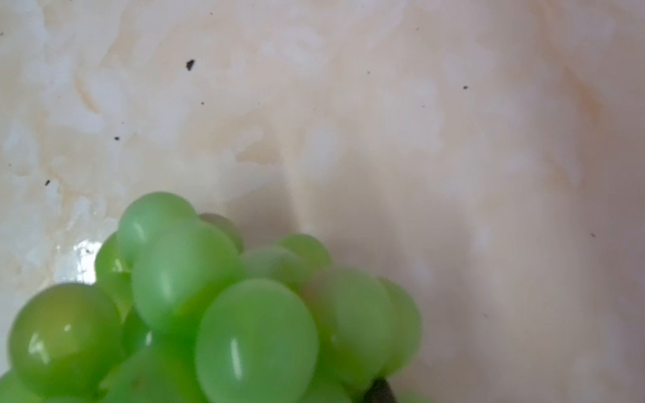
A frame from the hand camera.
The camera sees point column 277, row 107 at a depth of 15 centimeters.
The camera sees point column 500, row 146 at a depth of 14 centimeters.
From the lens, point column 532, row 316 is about 14 centimeters away.
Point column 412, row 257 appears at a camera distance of 14 centimeters.
